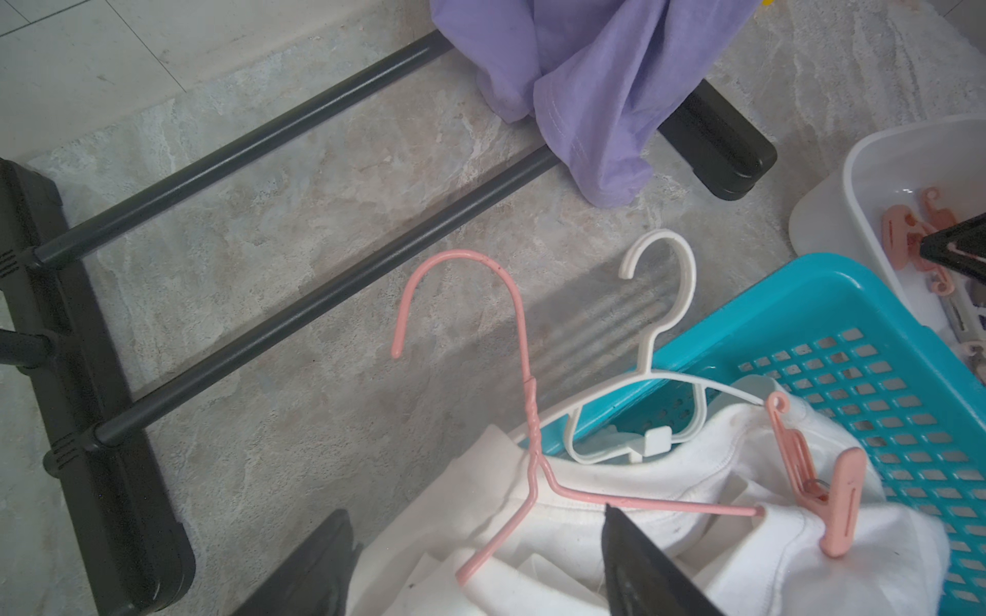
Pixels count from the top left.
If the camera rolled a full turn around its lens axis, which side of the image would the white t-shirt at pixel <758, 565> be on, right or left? Right.
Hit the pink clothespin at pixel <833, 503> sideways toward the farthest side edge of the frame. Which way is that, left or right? Left.
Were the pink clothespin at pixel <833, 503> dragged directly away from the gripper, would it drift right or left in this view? Right.
